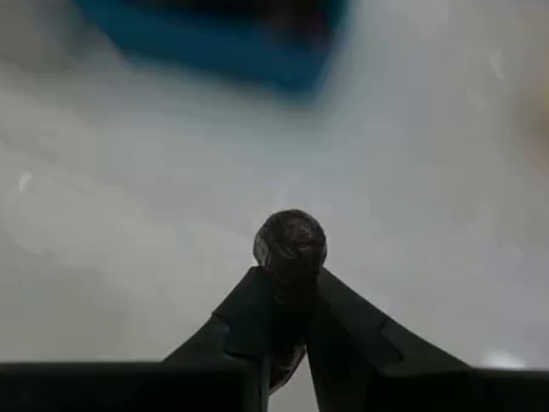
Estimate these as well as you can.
Query: Tell me if the small dark purple vegetable located at x=290, y=249 is nearer to the camera than 4.9 centimetres. Return JSON.
Result: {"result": false}
Query: How much distance separates the camera from the spot at pixel x=321, y=207 in cm? Roughly is fine. Return JSON.
Result: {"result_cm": 27}
Query: Taking depth into account, what's the distance between the spot at pixel x=355, y=69 and the spot at pixel x=515, y=95 in cm? Roughly is fine. Return JSON.
Result: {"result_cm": 12}
Query: Out of the spot at pixel x=467, y=346 and the spot at pixel x=400, y=131, which one is the farther away? Return JSON.
Result: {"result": "spot at pixel x=400, y=131"}
